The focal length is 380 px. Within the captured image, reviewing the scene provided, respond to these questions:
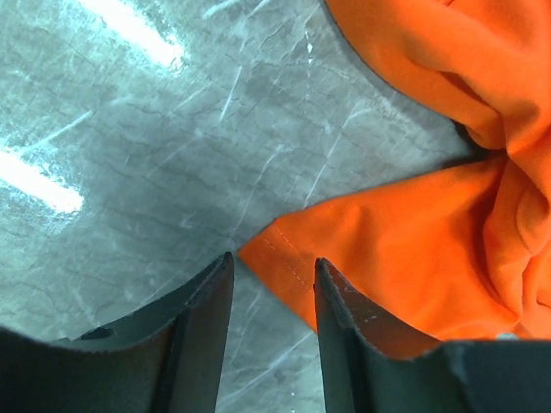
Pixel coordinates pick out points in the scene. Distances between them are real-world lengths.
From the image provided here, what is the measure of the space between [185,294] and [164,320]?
0.019 meters

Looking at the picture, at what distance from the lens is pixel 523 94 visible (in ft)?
0.391

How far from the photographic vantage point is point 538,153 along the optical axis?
12.7cm

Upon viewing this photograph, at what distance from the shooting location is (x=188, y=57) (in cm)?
13.1

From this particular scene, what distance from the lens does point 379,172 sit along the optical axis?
6.63 inches

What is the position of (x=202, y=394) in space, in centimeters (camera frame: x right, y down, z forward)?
(-1.9, 4.8, 9.7)

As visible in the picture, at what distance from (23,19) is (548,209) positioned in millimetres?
176

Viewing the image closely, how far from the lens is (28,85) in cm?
11.8

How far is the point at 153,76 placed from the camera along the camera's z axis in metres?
0.129

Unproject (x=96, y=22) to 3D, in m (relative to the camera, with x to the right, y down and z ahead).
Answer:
(-0.055, -0.056, 0.120)

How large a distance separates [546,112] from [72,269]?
0.168 meters

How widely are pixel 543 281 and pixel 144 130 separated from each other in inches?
7.88

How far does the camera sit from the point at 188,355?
0.274ft

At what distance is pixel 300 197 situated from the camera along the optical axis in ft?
0.519

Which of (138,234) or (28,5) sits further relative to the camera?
(138,234)

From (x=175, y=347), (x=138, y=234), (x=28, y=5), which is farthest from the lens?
(x=138, y=234)

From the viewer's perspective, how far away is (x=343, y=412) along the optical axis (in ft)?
0.229

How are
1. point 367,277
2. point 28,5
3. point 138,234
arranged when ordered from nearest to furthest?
point 28,5, point 138,234, point 367,277

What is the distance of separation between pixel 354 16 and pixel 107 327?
0.122m

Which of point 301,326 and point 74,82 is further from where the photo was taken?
point 301,326

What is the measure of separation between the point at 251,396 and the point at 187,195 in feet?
0.329

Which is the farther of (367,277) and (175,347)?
(367,277)

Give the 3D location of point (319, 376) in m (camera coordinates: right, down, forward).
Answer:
(0.022, 0.084, 0.186)
